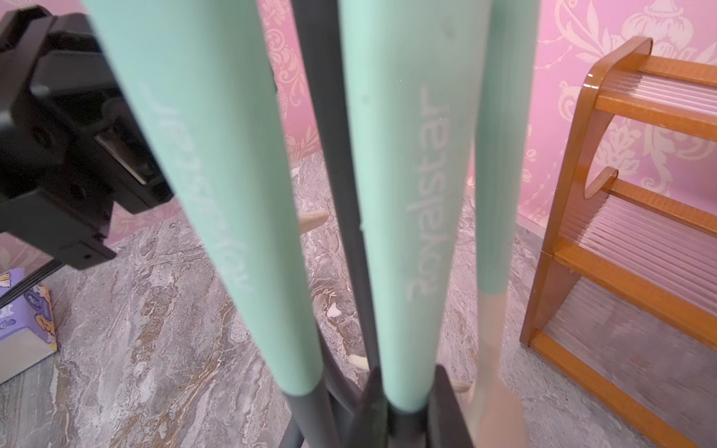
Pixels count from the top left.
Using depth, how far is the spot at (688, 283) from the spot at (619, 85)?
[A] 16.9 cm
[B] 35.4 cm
A
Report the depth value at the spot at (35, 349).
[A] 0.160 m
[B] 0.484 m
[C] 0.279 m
B
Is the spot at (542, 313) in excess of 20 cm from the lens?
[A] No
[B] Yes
B
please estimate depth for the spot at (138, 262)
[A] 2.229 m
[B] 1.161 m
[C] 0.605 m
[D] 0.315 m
C
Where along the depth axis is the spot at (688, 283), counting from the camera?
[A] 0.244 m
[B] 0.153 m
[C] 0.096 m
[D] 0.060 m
A
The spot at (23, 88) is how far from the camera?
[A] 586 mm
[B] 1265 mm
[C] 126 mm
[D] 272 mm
C
